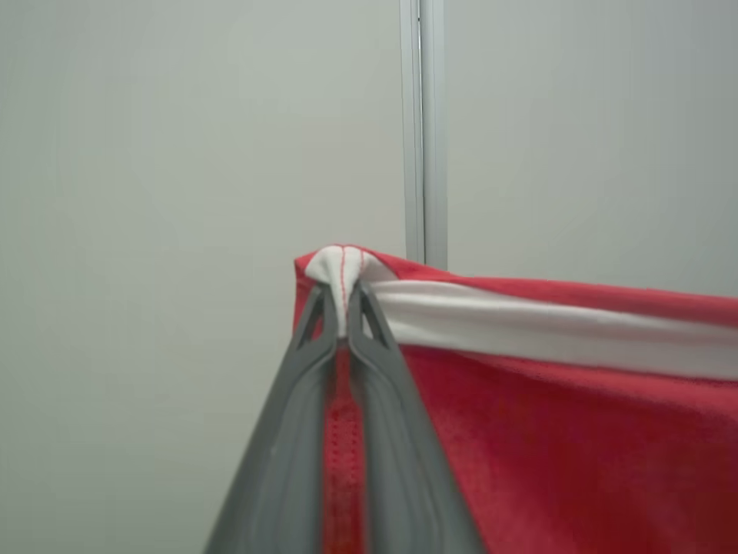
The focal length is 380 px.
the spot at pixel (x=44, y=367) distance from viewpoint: 512 millimeters
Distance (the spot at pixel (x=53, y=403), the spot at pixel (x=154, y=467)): 174 millimeters
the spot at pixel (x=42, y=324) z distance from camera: 508 millimeters
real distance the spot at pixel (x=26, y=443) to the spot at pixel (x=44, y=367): 118 millimeters
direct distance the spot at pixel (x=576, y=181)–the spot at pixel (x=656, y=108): 185 millimeters
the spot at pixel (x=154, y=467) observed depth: 546 millimeters
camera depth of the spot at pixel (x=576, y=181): 620 millimeters
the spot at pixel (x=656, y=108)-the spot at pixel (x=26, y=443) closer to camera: the spot at pixel (x=26, y=443)
